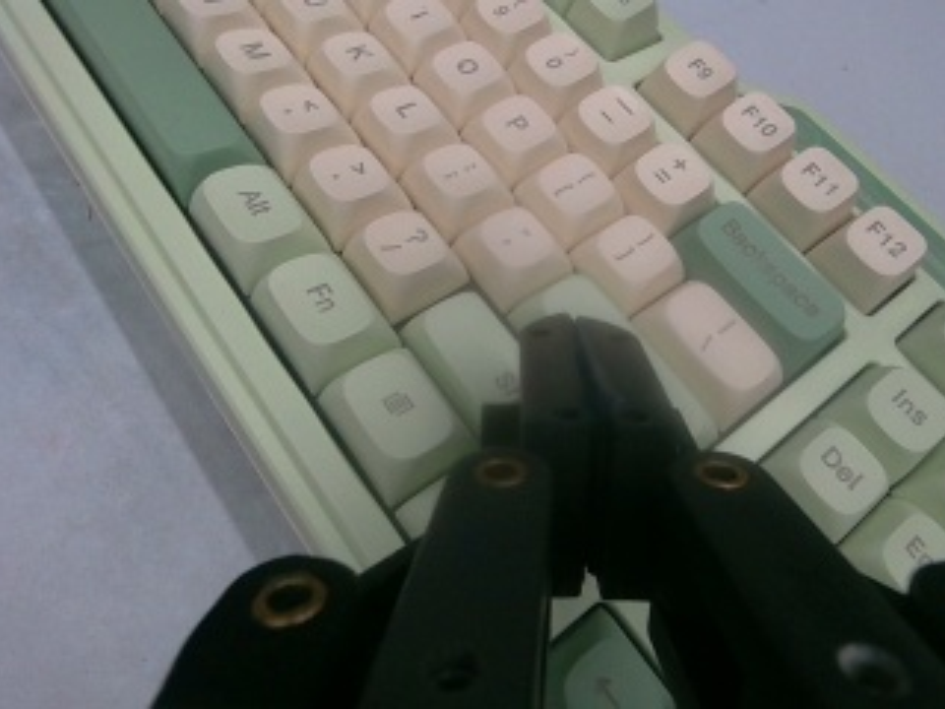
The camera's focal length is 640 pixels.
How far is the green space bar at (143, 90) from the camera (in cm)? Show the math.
Physical span ≈ 1.7 cm
Endpoints: (117, 109), (187, 59)
Span in pixels = √((187 - 117)² + (109 - 59)²) = 86 px
Distance from the camera = focal length × physical span / span in pixels = 640 × 1.7 / 86 = 12.7 cm
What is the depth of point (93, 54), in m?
0.130
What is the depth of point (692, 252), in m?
0.129
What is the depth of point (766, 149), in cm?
14.0
